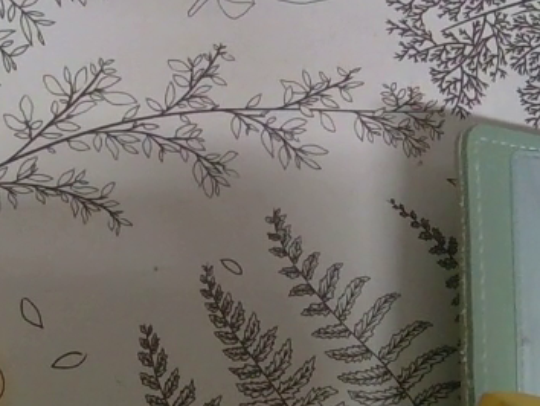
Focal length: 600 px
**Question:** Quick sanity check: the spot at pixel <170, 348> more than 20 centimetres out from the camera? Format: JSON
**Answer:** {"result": false}

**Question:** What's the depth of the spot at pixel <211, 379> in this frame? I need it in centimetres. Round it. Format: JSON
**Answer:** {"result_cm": 12}

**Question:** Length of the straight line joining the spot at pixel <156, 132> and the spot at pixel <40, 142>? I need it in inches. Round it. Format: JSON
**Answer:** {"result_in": 1}

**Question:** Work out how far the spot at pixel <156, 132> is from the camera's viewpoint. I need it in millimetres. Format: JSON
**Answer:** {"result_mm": 130}

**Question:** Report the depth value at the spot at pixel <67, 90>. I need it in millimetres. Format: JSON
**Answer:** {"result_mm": 126}

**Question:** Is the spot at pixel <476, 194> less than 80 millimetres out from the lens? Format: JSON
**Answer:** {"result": false}

